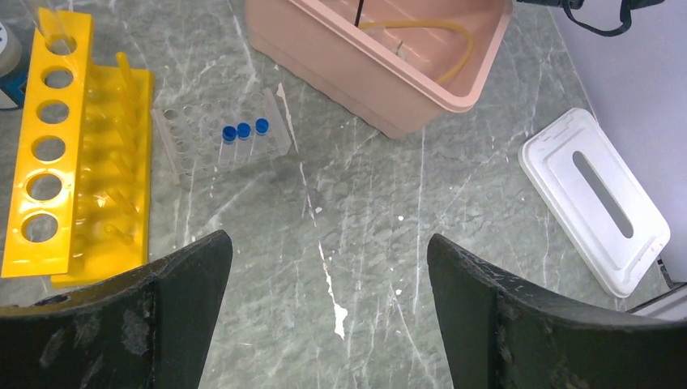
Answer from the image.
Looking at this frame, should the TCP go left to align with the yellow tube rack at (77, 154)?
Yes.
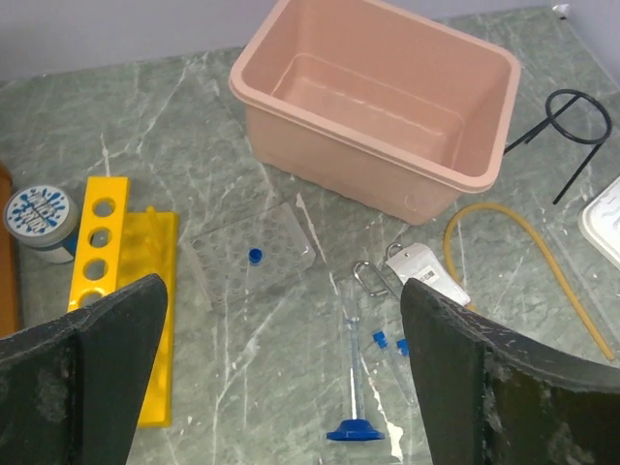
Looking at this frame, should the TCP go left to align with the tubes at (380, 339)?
No.
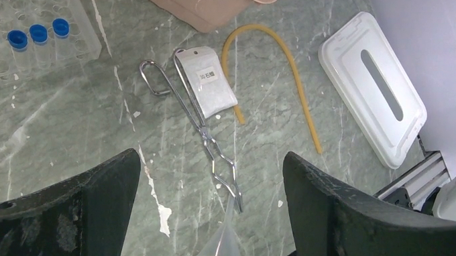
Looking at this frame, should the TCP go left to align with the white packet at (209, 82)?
Yes.
